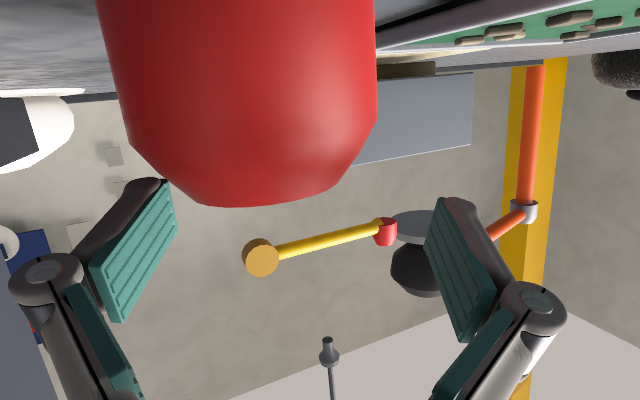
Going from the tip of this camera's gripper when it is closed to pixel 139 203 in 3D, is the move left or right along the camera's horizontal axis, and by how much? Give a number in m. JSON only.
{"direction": "left", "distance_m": 0.051}

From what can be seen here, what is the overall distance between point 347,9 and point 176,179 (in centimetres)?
6.3

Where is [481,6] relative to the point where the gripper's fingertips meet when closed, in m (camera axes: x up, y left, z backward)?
(0.087, -0.075, -0.016)

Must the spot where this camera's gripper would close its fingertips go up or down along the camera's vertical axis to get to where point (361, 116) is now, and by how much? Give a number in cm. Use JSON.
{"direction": "up", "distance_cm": 2.8}

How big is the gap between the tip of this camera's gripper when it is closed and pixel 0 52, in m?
0.207

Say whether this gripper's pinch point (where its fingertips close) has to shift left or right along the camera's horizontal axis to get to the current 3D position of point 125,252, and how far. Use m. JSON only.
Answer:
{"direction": "left", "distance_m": 0.049}

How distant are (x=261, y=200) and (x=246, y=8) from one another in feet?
0.157

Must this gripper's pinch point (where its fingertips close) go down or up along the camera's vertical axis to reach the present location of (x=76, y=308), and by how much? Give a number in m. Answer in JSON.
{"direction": "down", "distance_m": 0.020}

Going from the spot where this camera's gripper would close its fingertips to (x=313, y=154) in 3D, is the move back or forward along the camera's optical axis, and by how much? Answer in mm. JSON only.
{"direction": "back", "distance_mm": 43}

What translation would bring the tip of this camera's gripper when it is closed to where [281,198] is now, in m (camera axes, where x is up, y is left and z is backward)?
(0.005, 0.005, 0.034)

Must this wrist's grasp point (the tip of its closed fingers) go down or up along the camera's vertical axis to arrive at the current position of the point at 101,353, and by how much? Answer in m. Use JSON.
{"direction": "down", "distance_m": 0.026}

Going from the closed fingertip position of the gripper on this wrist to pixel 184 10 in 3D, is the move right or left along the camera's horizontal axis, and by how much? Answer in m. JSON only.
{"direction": "left", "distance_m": 0.022}

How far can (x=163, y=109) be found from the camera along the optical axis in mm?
85

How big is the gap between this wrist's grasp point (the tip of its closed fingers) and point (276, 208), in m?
3.755

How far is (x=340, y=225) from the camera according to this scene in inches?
167.02

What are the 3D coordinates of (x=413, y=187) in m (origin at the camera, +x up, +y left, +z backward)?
(0.158, -1.184, -4.545)

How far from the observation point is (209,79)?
80mm

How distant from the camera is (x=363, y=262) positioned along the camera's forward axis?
451.3 centimetres

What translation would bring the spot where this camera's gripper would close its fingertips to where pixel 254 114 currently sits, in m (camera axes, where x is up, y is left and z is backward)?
(0.025, 0.009, 0.054)

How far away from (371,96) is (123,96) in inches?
2.62
